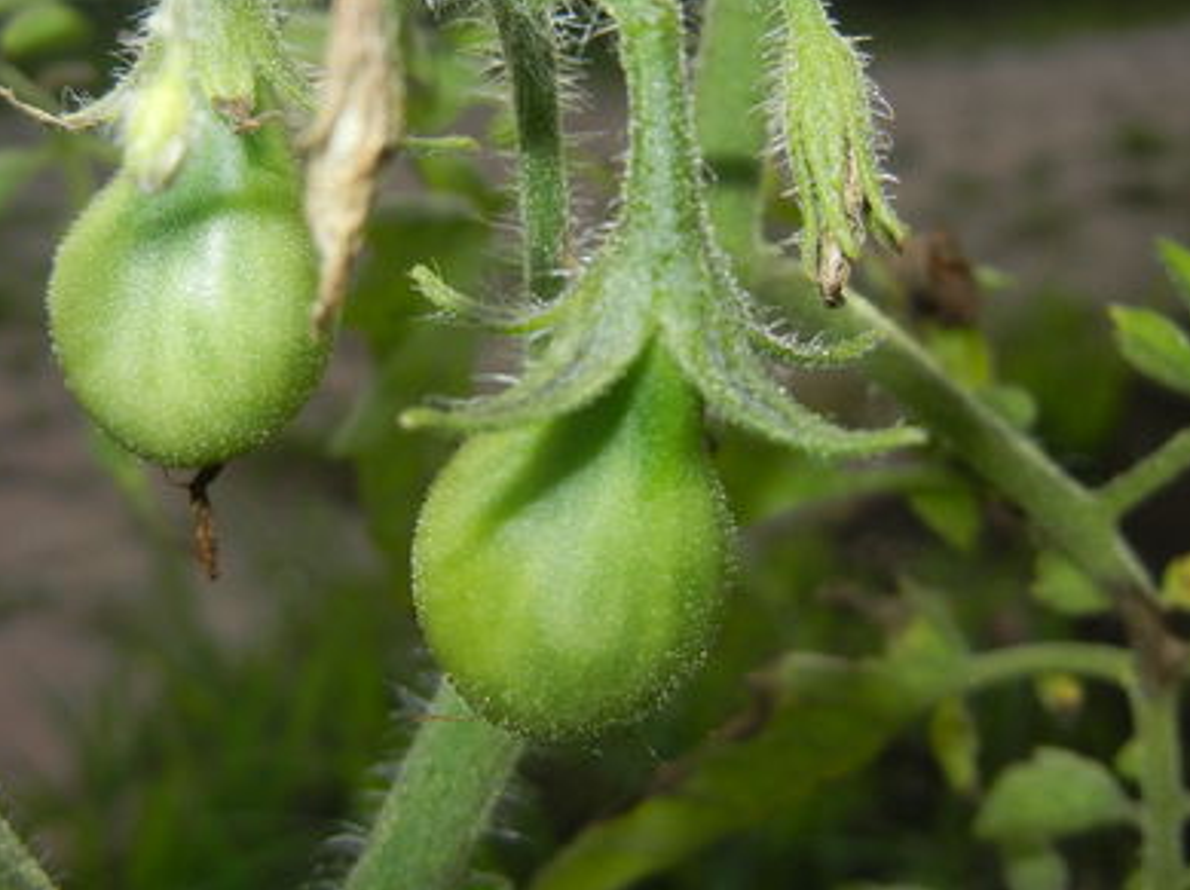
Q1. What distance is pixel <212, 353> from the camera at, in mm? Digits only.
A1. 168

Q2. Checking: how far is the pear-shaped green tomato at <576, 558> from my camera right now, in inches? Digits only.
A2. 6.7

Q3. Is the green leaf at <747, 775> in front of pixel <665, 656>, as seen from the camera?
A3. no

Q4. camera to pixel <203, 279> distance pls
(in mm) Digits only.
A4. 168

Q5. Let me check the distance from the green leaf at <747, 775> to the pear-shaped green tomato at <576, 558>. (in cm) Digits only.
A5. 7.3

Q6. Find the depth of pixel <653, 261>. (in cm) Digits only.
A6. 17.0

